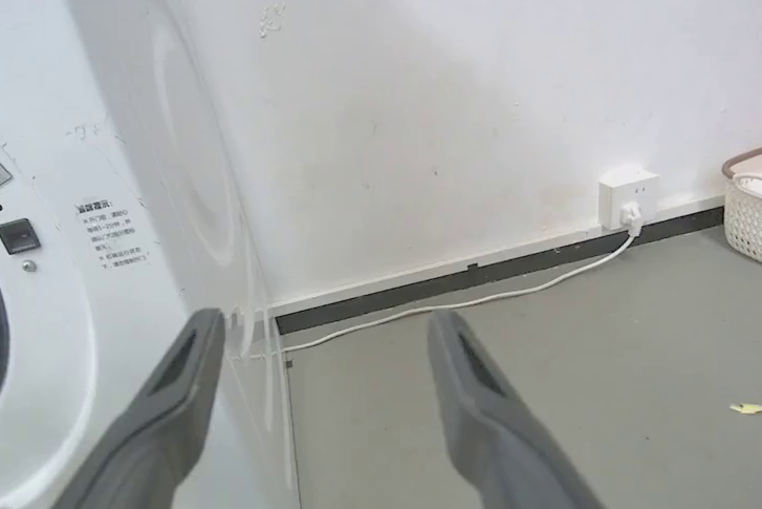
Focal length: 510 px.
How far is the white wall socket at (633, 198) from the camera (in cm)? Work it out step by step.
Real size ≈ 11.2 cm
Edge pixels: (599, 198), (658, 198)
Apparent size = 658 - 599 = 59 px
Depth = focal length × real size / apparent size = 510 × 11.2 / 59 = 96.8 cm
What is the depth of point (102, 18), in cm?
31.2
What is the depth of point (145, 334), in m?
0.366
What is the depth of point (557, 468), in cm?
7.3
